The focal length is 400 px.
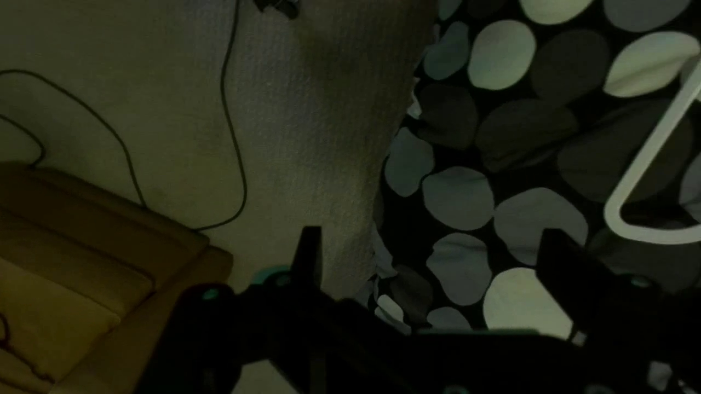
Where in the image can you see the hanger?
[646, 159]

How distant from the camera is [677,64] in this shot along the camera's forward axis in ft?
0.923

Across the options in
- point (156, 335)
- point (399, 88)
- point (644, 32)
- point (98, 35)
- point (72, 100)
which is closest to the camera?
point (644, 32)

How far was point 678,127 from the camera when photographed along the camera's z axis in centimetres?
28.8

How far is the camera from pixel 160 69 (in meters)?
1.101

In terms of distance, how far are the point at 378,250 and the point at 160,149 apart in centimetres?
86.7

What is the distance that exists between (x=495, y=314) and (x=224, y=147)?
939 mm

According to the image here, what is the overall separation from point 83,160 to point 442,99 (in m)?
1.242

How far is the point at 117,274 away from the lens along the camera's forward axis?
3.000ft

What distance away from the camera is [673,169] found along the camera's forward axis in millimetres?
293

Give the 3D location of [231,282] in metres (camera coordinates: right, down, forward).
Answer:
(-0.385, 0.267, 1.279)

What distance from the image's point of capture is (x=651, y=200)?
0.989 feet

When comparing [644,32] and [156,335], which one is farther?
[156,335]

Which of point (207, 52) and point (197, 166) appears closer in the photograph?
point (207, 52)

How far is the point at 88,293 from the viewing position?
858 mm

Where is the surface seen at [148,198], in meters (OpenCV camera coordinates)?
(-0.625, -0.001, 1.228)

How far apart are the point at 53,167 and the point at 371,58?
40.71 inches

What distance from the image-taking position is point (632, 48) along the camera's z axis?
0.285 m
